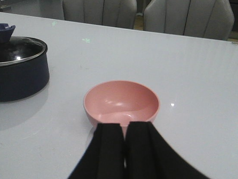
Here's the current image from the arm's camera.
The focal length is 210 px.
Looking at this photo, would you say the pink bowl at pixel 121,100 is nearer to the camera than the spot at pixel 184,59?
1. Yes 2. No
1
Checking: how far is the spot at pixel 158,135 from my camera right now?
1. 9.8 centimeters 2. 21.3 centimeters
1
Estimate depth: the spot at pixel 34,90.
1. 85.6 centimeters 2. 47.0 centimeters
2
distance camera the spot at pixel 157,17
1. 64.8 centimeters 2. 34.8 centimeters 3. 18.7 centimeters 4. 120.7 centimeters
4
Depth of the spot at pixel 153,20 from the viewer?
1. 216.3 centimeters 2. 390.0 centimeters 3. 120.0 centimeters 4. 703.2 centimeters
3
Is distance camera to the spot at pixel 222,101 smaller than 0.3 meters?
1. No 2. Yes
1
